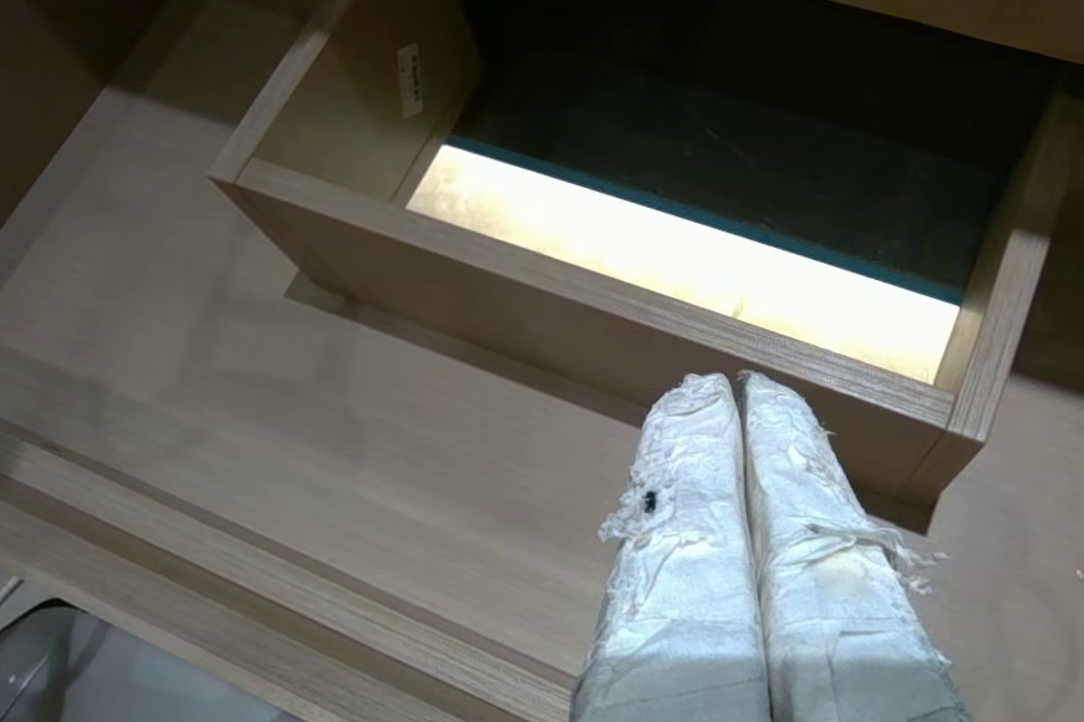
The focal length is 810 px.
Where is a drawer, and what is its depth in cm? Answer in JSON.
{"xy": [639, 193], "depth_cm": 57.2}
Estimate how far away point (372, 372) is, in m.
0.507
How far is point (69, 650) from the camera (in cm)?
47.7
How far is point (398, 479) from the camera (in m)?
0.485
